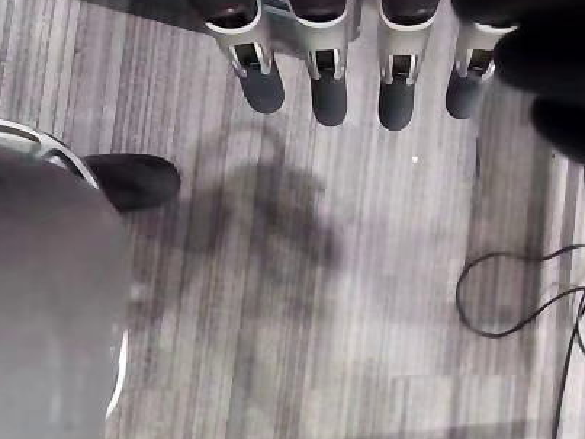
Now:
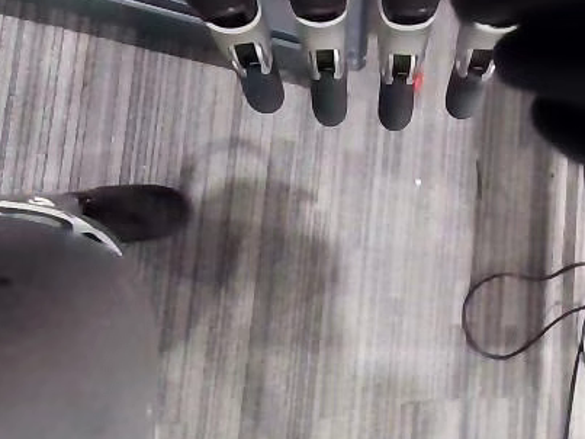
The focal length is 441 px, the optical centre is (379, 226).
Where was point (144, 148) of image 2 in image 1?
[136, 117]
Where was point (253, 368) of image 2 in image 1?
[244, 338]
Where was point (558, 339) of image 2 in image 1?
[553, 319]
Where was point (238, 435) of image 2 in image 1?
[230, 403]
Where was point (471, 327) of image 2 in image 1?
[464, 306]
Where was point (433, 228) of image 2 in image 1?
[428, 205]
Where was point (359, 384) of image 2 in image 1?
[350, 357]
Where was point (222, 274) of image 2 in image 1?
[214, 245]
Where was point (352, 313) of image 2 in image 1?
[344, 287]
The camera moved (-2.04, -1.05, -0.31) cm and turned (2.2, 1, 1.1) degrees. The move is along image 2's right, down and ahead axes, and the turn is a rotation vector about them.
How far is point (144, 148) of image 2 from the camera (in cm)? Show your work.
Match in image 1: (136, 117)
Lens distortion: small
Without the rotation = (136, 117) rotated by (-2.2, -1, -1.1) degrees = (126, 139)
Disparity in x = 126 - 144 = -18 px
Pixels from centre = 126 - 379 = -253 px
Depth = (focal length × move right - pixels from centre × move ahead) / disparity = (441 × (-2.04) - (-253) × (-0.31)) / (-18) = (-899.64 - 78.43) / (-18) = -978.07 / (-18) = 54.3 cm
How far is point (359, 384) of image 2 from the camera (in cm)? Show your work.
Match in image 1: (350, 357)
Lens distortion: small
Without the rotation = (350, 357) rotated by (-2.2, -1, -1.1) degrees = (345, 376)
Disparity in x = 345 - 359 = -14 px
Pixels from centre = 345 - 379 = -34 px
Depth = (focal length × move right - pixels from centre × move ahead) / disparity = (441 × (-2.04) - (-34) × (-0.31)) / (-14) = (-899.64 - 10.54) / (-14) = -910.18 / (-14) = 65.0 cm
